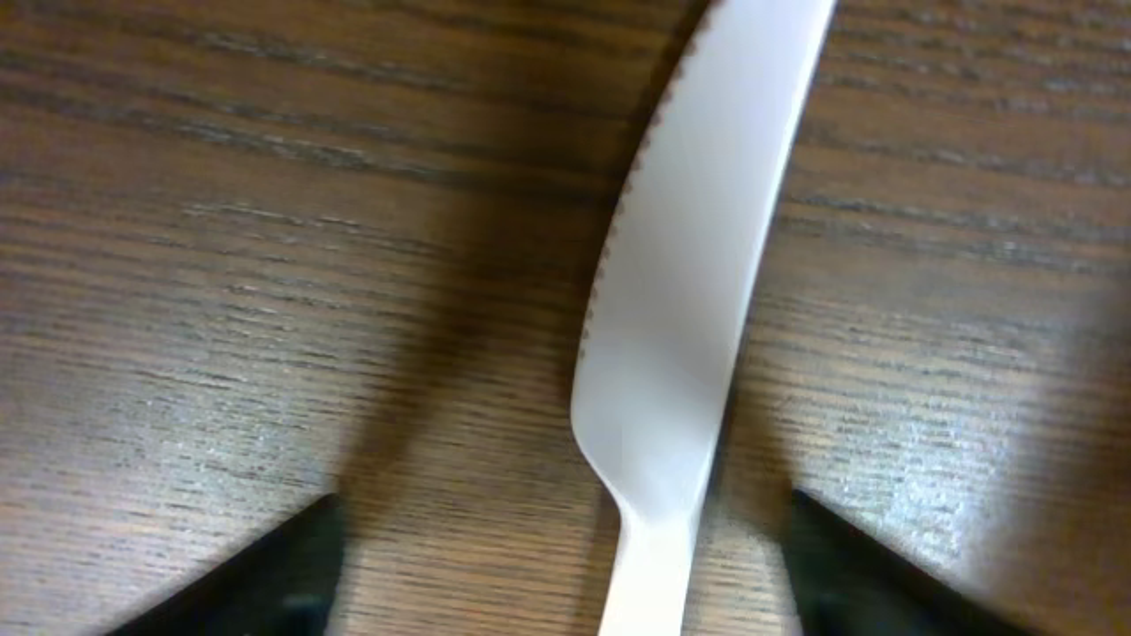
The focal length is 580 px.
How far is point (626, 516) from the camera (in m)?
0.090
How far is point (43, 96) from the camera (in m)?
0.074
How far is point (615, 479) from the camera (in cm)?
8.7
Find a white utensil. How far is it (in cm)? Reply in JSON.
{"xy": [674, 285], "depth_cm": 7.8}
